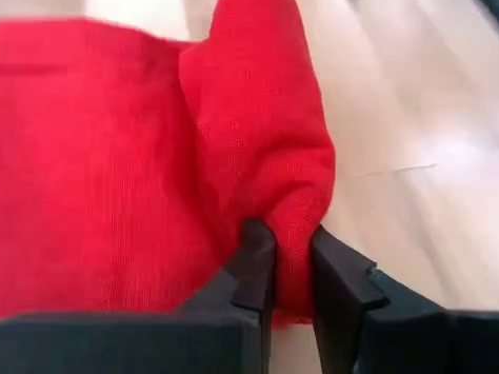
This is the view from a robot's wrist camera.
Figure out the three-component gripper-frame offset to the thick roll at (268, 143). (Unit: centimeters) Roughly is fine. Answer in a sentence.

Expressed in the hand's own frame, the displacement to the thick roll at (268, 143) is 1 centimetre left, 3 centimetres up and 0 centimetres forward.

